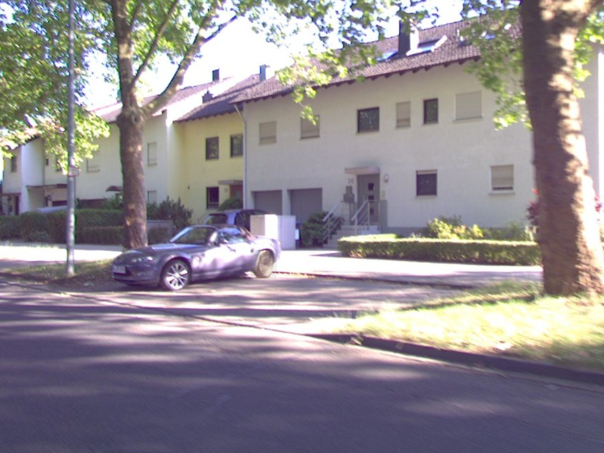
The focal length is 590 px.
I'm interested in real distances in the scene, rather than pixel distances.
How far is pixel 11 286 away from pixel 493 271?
36.2 feet

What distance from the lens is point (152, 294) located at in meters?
12.0

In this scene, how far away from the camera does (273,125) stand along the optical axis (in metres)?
28.3

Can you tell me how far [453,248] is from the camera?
15875 millimetres

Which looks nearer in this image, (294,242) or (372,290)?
(372,290)

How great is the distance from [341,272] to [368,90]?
12.2 meters

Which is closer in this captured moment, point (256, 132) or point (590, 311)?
point (590, 311)

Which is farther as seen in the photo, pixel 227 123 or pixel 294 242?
pixel 227 123

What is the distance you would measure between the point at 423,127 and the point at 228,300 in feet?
46.5

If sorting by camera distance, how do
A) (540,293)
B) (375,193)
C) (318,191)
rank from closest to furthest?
1. (540,293)
2. (375,193)
3. (318,191)

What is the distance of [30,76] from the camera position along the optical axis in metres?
22.3

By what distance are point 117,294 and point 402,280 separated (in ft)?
18.6

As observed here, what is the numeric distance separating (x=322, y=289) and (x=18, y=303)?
550 centimetres

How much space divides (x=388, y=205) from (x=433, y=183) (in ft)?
7.07

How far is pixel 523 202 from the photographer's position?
1986 centimetres

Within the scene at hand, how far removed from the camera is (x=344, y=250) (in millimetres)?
22650

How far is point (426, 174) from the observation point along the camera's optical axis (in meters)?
22.5

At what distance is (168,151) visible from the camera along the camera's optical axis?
114 feet

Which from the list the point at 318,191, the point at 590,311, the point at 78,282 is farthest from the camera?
the point at 318,191

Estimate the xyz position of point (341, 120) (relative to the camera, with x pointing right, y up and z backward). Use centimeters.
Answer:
(171, 445, -2537)

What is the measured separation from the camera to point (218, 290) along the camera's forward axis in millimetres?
12295

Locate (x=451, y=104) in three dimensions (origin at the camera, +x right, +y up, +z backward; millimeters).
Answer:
(5593, 4439, -21741)

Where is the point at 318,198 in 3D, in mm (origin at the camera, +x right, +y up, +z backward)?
(755, 1204, -26742)
